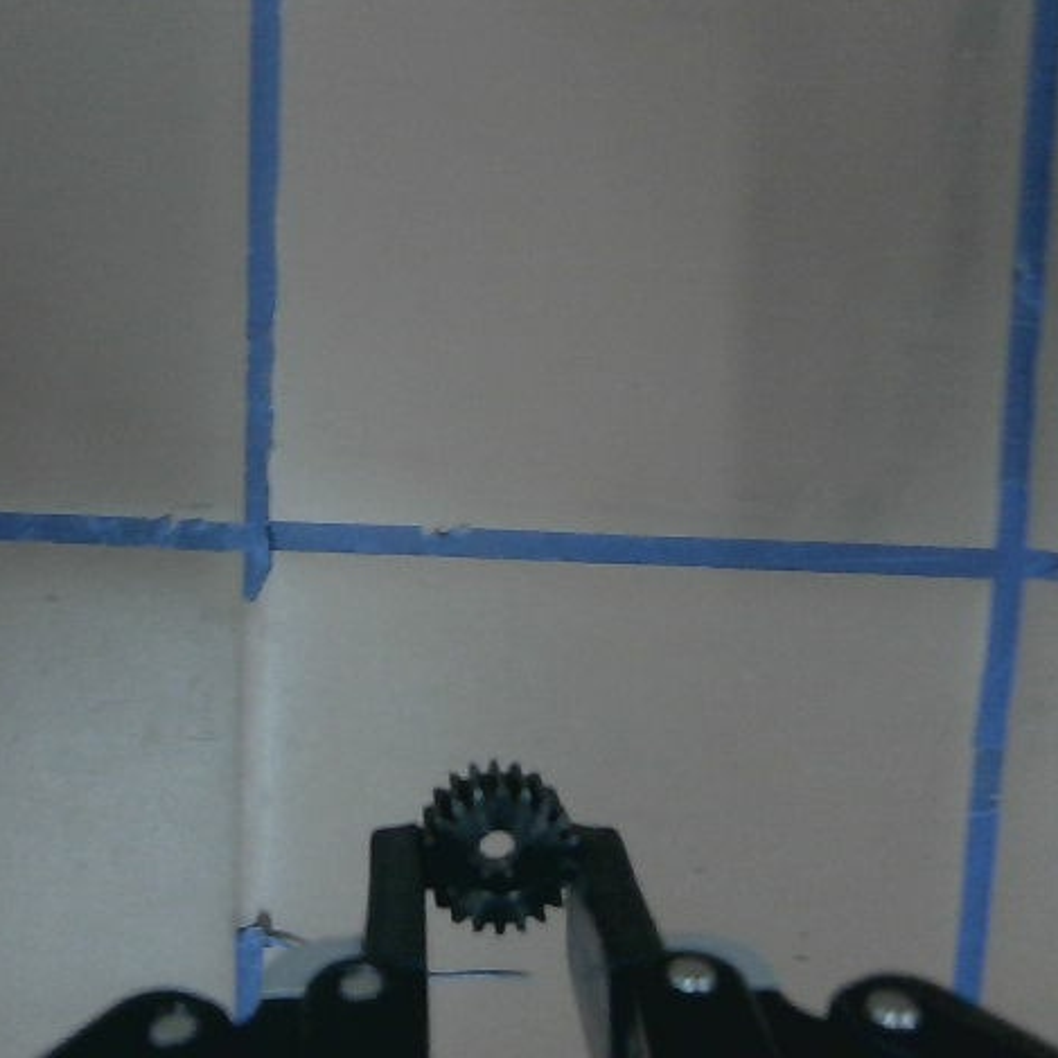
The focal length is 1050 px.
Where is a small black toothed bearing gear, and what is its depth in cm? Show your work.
Pixel: (490, 878)
Opposite edges: (500, 770), (500, 932)
Span in the image = 932 - 770 = 162 px
Physical span ~ 2.3 cm
Distance from the camera = focal length * physical span / span in the image = 1050 * 2.3 / 162 = 14.9 cm
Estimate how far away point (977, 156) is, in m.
0.33
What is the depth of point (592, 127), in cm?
33.2
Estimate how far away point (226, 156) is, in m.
0.34
